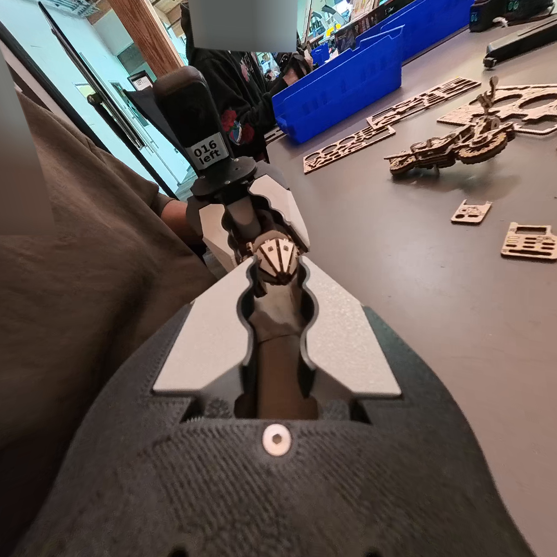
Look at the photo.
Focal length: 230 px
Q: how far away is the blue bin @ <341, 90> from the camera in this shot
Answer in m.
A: 0.535m
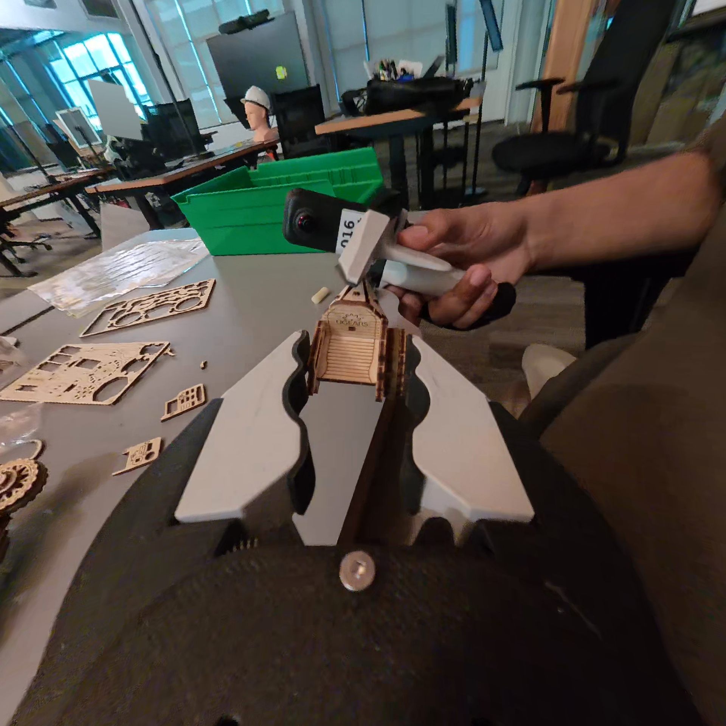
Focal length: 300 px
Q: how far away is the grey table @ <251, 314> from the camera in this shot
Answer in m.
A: 0.374m
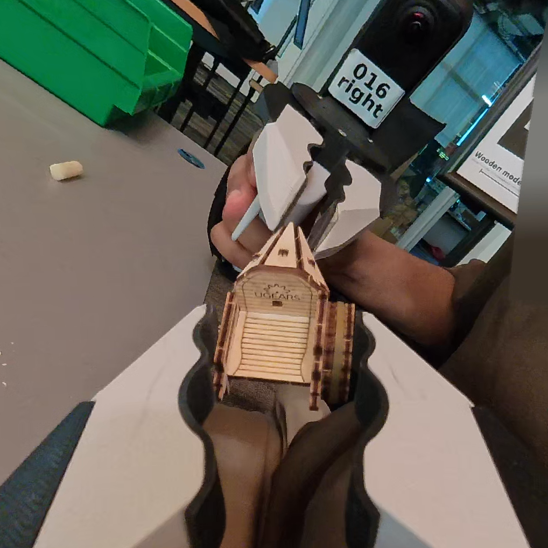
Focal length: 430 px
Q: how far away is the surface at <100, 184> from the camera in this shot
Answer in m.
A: 0.351m
